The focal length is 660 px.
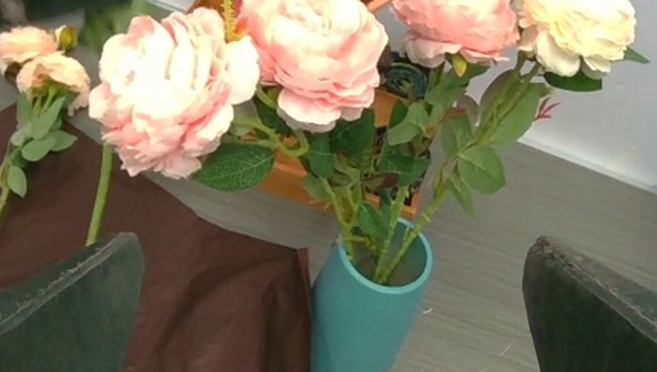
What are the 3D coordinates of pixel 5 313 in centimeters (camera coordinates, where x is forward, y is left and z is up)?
(9.8, 4.7, -1.9)

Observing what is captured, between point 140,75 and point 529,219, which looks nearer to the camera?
point 140,75

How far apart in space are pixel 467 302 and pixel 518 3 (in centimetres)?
39.8

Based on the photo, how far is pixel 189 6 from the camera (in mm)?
932

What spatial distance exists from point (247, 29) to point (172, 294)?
1.363ft

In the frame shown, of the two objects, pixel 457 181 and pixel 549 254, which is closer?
pixel 549 254

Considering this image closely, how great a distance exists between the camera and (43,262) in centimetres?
64.8

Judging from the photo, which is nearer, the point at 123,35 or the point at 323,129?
the point at 123,35

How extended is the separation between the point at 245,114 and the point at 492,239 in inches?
21.62

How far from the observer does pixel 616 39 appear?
37.3cm

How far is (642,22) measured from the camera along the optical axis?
764 mm

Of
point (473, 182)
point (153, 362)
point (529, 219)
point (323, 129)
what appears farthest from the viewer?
point (529, 219)

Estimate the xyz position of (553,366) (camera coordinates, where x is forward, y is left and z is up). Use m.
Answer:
(0.129, -0.044, -0.035)

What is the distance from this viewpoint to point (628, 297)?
4.05 inches

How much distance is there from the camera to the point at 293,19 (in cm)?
29.7

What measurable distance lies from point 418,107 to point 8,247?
45.2 centimetres

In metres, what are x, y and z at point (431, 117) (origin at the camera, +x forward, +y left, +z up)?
(0.439, -0.068, 0.046)

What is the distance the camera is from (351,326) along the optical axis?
1.633 ft

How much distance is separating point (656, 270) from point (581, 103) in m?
0.231

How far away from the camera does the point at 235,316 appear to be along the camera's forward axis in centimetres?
61.1

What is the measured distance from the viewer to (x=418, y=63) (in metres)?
0.400

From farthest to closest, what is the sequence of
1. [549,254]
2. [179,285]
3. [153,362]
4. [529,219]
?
[529,219], [179,285], [153,362], [549,254]
